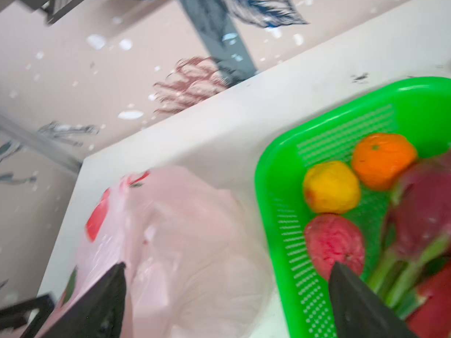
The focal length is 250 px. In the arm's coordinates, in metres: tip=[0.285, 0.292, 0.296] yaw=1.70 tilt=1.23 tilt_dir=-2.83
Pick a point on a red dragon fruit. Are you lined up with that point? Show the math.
Red dragon fruit: pixel (450, 195)
Going straight down, the gripper lands at: (340, 333)
Gap right in the picture ~ 0.138 m
Gap up in the picture ~ 0.085 m
Picture right, in the arm's axes = (cos(yaw), sin(yaw)) = (cos(1.70), sin(1.70)) = (-0.129, 0.992)
Picture up, in the arm's axes = (-sin(yaw), cos(yaw)) = (-0.992, -0.129)
Move = gap right * picture right + gap up * picture up = 0.138 * (-0.129, 0.992) + 0.085 * (-0.992, -0.129) = (-0.102, 0.126) m
Goal = tip + move = (0.285, 0.292) + (-0.102, 0.126) = (0.183, 0.418) m
Distance to move = sqrt((-0.102)**2 + 0.126**2) = 0.162 m
Lined up (within 0.02 m)? 0.162 >= 0.02, so no
